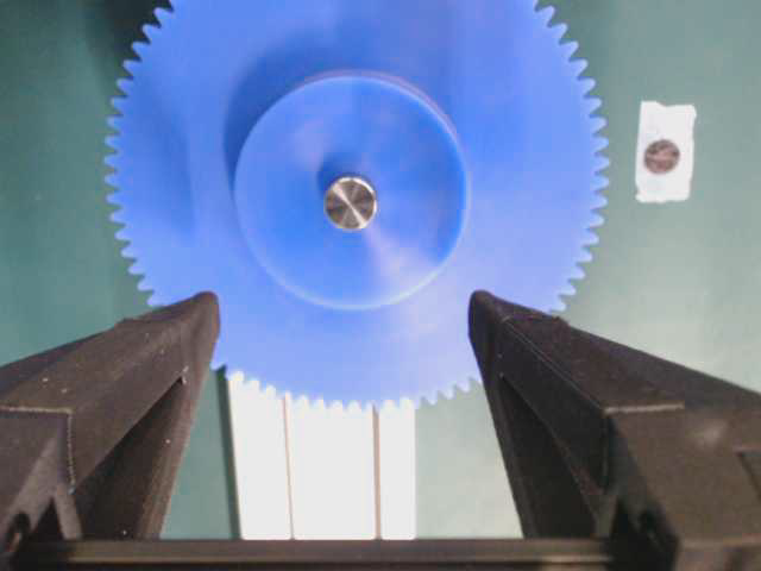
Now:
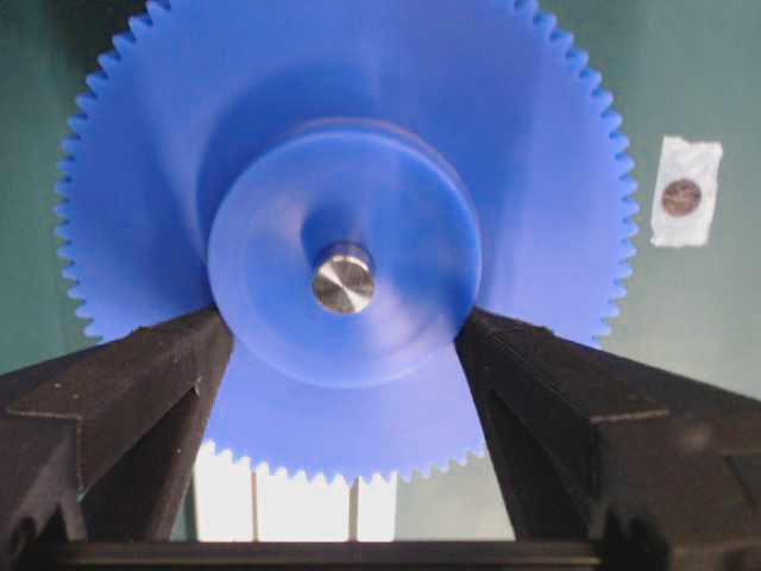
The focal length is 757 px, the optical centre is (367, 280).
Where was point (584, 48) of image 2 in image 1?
[564, 20]
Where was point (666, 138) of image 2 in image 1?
[643, 102]
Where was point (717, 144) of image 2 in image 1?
[691, 107]
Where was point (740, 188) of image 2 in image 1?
[715, 145]
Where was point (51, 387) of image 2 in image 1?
on the gripper
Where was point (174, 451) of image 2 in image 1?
on the gripper
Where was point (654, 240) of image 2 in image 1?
[639, 197]
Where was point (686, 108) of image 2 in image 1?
[660, 73]
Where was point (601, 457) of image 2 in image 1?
on the gripper
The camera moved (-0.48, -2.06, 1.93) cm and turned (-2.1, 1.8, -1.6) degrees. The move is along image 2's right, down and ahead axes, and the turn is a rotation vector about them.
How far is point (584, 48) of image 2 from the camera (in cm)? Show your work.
Match in image 1: (564, 20)
Lens distortion: small
Without the rotation = (564, 20) rotated by (2.1, -1.8, 1.6) degrees = (549, -4)
Shift in y = -4 - 48 = -52 px
Pixels from centre = -4 - 280 = -284 px
Depth = (focal length · move down - pixels from centre · move ahead) / shift = (757 · (-2.06) - (-284) · 1.93) / (-52) = (-1559.42 - (-548.12)) / (-52) = -1011.3 / (-52) = 19.4 cm
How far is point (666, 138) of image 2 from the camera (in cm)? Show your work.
Match in image 1: (643, 102)
Lens distortion: small
Without the rotation = (643, 102) rotated by (2.1, -1.8, 1.6) degrees = (624, 82)
Shift in y = 82 - 138 = -56 px
Pixels from centre = 82 - 280 = -198 px
Depth = (focal length · move down - pixels from centre · move ahead) / shift = (757 · (-2.06) - (-198) · 1.93) / (-56) = (-1559.42 - (-382.14)) / (-56) = -1177.28 / (-56) = 21.0 cm
